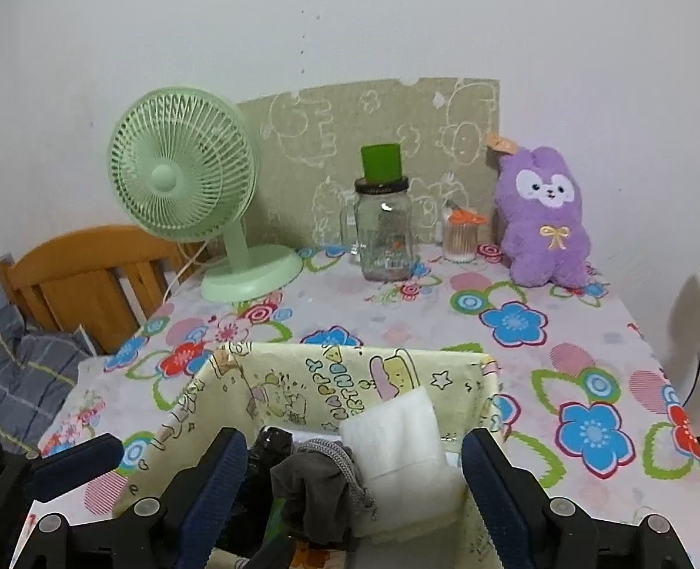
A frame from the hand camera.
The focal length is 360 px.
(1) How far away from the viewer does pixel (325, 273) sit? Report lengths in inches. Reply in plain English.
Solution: Pixel (325, 273) has a depth from the camera of 22.1 in.
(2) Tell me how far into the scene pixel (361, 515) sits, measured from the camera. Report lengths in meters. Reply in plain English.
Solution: The z-distance from the camera to pixel (361, 515) is 0.184 m.
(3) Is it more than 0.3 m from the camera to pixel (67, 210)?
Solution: yes
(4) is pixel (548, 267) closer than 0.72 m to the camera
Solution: yes
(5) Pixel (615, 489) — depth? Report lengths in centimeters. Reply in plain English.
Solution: The distance between the lens and pixel (615, 489) is 19.0 cm.
